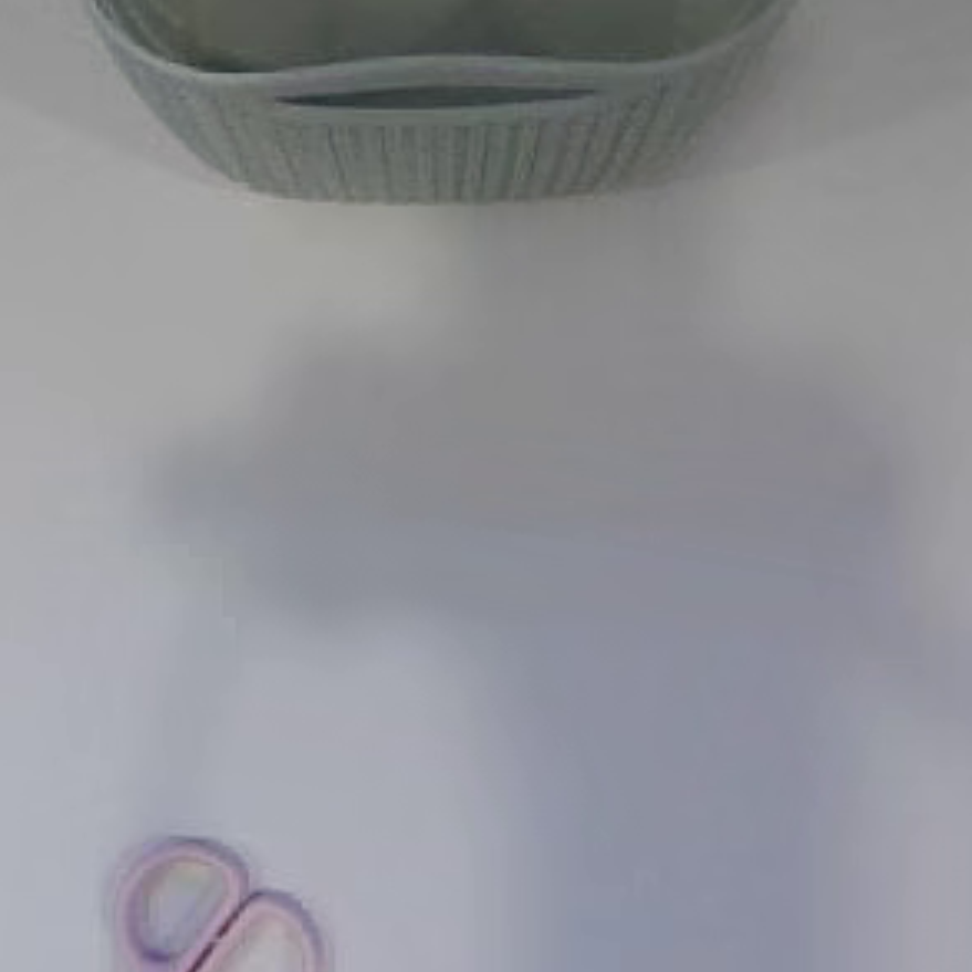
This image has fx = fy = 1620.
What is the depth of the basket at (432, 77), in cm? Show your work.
Actual size ≈ 12.3 cm
Edges: (140, 99), (731, 99)
Size in the image = 731 - 140 = 591 px
Depth = focal length · actual size / size in the image = 1620 · 12.3 / 591 = 33.7 cm
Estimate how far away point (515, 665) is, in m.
0.389
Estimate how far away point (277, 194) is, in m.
0.406
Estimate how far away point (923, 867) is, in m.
0.374
